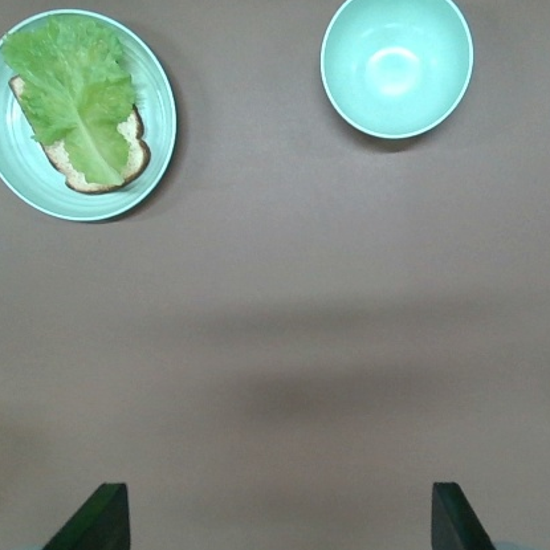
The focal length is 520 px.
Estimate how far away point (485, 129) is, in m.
0.512
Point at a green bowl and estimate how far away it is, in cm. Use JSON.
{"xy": [396, 45], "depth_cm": 48.8}
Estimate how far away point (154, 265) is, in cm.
54.8
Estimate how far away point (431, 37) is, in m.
0.476
